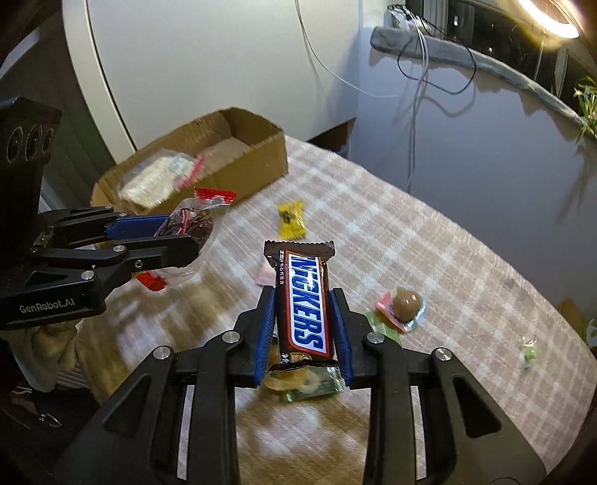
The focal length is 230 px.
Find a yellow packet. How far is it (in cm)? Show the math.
Pixel: (293, 228)
Endpoints: (280, 221), (303, 219)
Span in the image = √((303 - 280)² + (221 - 219)²) = 23 px
True span ≈ 2.5 cm
Distance from the camera = focal length × true span / span in the image = 230 × 2.5 / 23 = 25.0 cm
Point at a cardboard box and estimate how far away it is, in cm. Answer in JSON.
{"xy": [245, 174], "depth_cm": 25.0}
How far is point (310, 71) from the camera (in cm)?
45.0
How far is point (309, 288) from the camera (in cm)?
11.3
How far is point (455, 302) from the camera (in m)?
0.17
